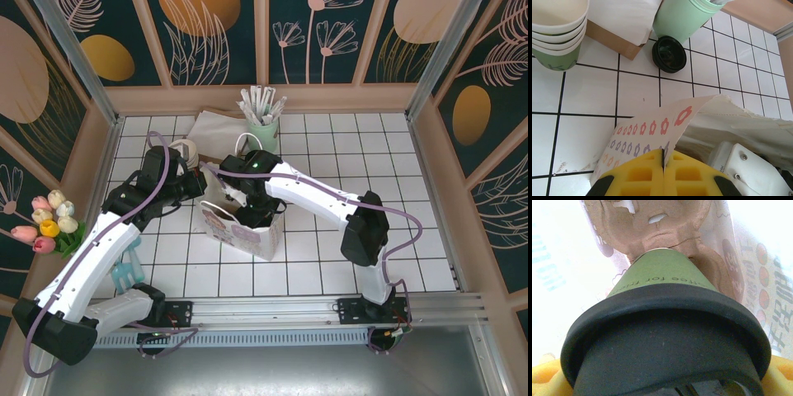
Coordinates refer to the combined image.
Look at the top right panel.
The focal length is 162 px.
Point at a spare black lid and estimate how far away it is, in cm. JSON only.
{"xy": [669, 54], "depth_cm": 40.6}
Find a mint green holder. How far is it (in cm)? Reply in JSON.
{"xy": [680, 18], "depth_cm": 34.7}
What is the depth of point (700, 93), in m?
0.441
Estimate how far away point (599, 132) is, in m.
0.305
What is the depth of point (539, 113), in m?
0.269
